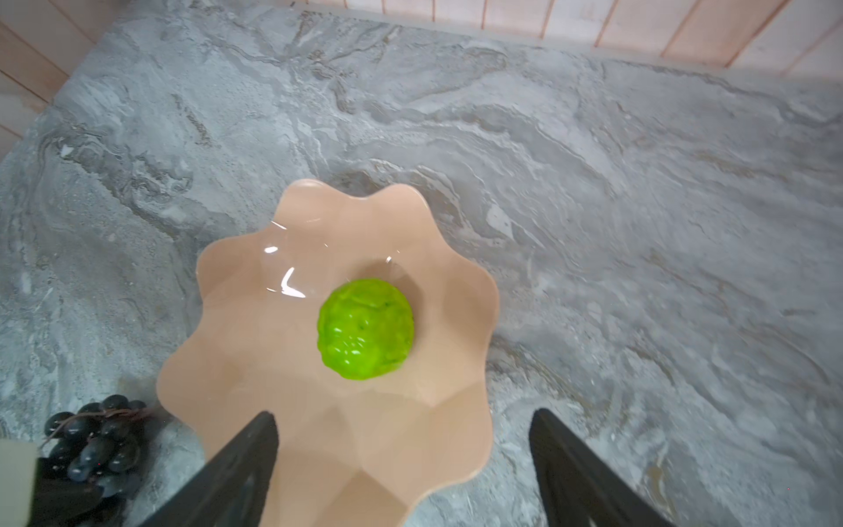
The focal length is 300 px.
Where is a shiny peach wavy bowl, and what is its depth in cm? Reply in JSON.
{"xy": [387, 438], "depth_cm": 22.7}
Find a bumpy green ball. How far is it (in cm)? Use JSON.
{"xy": [367, 328], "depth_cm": 19.7}
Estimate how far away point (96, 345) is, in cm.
31.2
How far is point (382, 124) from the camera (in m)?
0.345
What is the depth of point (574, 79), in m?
0.325
